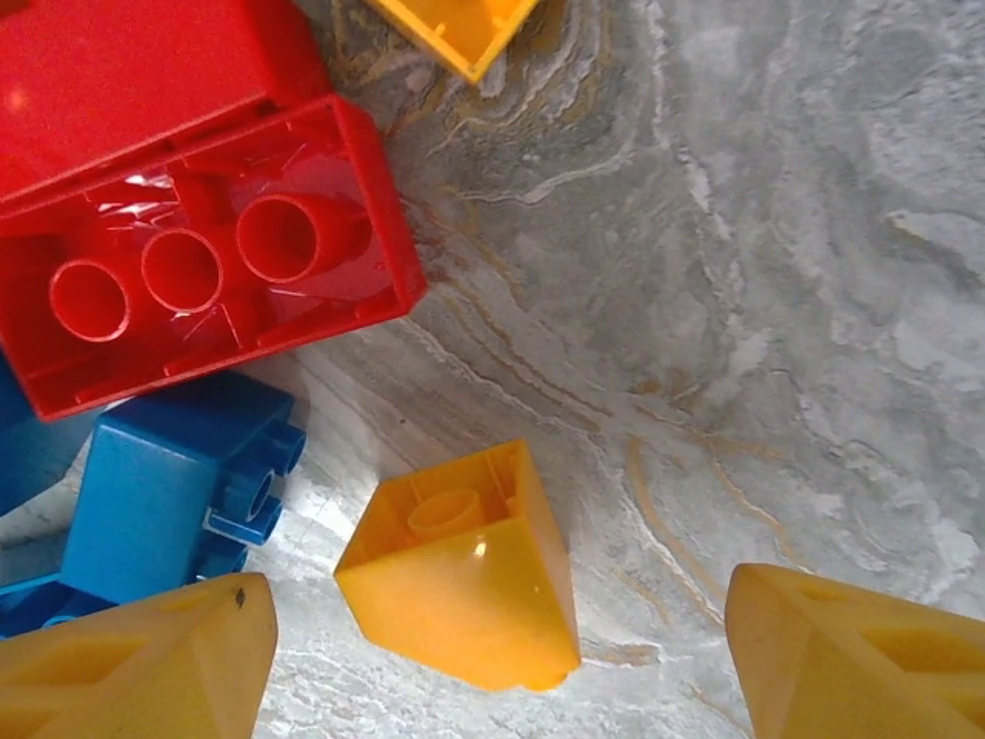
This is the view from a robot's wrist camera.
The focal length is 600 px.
> What vertical offset, in the gripper frame, lies between the red lego at pixel (200, 262) and the gripper's approach axis?
A) 1.8 in up
B) 1.8 in down
A
> Forward distance along the tool axis, fingertips to the red lego at pixel (200, 262)?
1.0 in
> can u tell if the red lego at pixel (200, 262) is left or right of gripper
A) left
B) right
A
